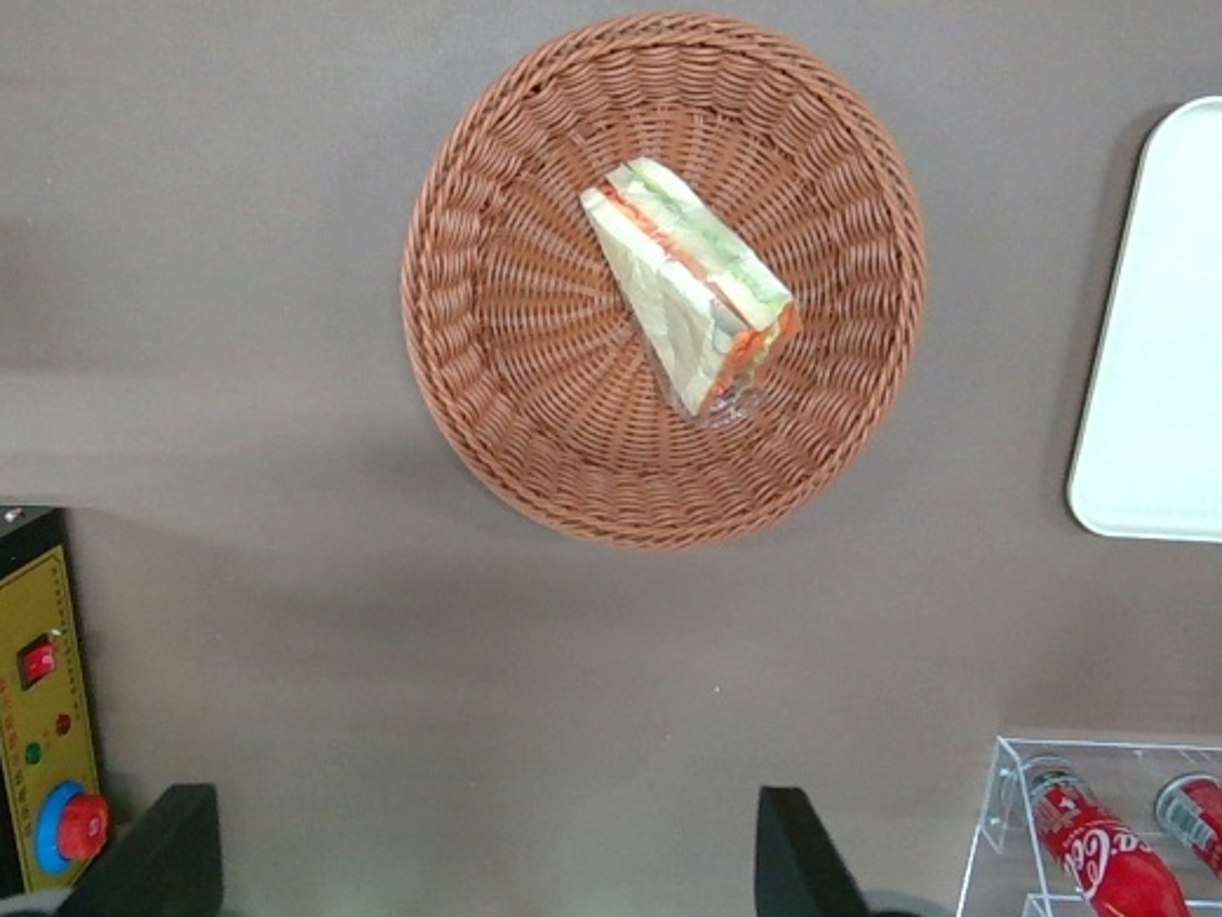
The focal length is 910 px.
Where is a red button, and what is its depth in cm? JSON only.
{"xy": [38, 664], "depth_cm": 56.4}
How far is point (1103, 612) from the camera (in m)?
0.616
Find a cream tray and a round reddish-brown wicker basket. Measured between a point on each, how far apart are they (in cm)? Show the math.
Cream tray: at (1211, 332), depth ≈ 55.9 cm
Round reddish-brown wicker basket: at (511, 403), depth ≈ 56.7 cm
Gap in the image plane ≈ 43.5 cm
Depth gap = 56.7 - 55.9 = 0.8 cm
Distance = sqrt(gap in the image plane^2 + depth gap^2) = sqrt(43.5^2 + 0.8^2) = 43.5 cm
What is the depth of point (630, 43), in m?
0.472
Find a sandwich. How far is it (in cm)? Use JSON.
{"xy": [687, 285], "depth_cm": 45.2}
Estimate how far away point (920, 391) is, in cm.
57.5
